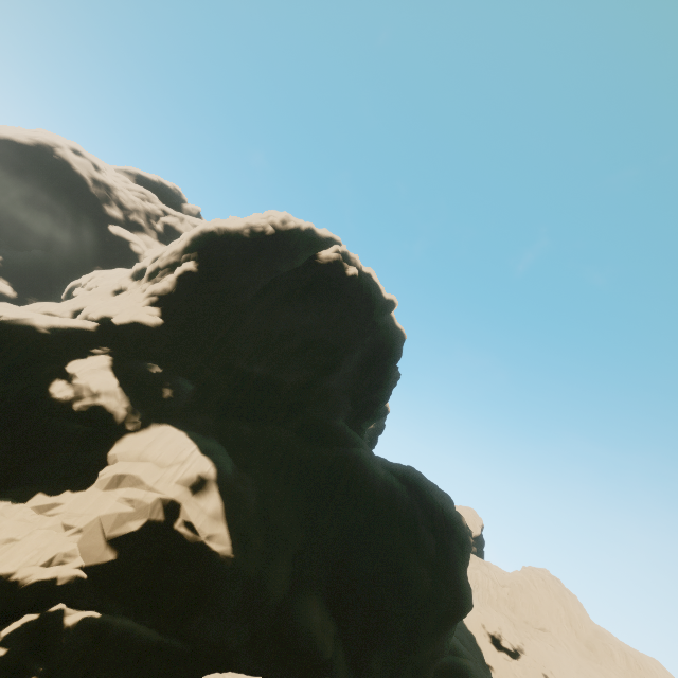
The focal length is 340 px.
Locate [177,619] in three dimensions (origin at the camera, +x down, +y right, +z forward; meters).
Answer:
(16.12, -9.29, 19.50)

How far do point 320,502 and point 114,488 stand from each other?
17845mm

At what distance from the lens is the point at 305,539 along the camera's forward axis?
29188 mm

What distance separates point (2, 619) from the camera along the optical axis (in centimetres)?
1486

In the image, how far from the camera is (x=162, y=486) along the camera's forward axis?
20.3 m

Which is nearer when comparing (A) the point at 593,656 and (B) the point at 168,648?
(B) the point at 168,648

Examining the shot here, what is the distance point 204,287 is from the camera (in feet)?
98.9

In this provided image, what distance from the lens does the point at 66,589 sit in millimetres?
15922

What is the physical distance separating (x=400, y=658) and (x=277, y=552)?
1412 cm

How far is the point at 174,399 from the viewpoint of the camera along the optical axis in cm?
2612

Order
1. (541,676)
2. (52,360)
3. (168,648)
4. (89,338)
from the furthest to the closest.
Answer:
(541,676) > (89,338) > (52,360) > (168,648)

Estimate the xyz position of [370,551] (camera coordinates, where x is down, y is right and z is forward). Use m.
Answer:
(19.60, 2.88, 31.28)

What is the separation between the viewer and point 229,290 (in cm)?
3180

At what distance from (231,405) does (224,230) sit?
1639 cm

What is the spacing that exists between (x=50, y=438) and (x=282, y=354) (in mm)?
18857

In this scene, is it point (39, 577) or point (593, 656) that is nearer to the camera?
point (39, 577)

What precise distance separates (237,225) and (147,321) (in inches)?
492

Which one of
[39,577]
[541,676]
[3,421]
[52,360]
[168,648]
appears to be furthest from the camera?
[541,676]

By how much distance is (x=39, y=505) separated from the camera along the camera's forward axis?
59.3ft

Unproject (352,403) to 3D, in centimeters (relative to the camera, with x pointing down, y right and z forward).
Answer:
(832, 172, 4400)

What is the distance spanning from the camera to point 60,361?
75.4 feet

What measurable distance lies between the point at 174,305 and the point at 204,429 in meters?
11.1

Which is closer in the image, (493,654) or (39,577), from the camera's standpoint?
(39,577)
